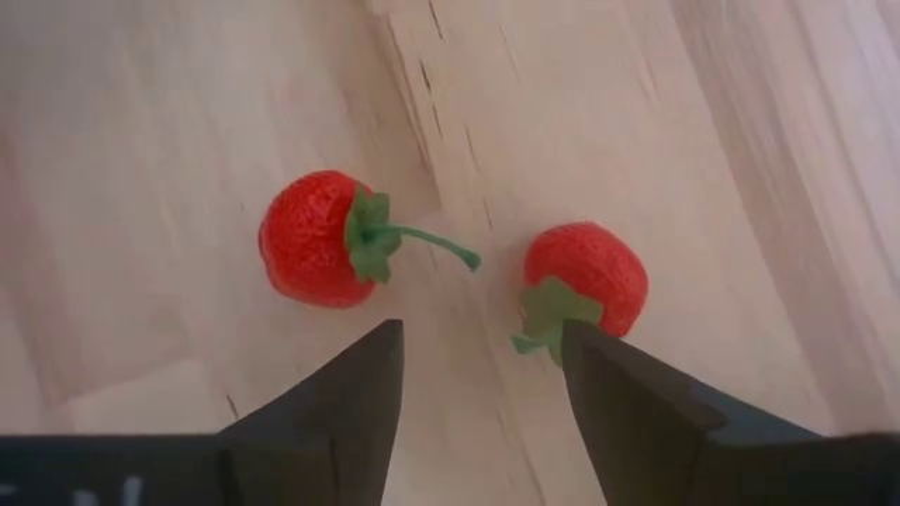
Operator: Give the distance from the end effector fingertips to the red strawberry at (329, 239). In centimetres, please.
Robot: 4.8 centimetres.
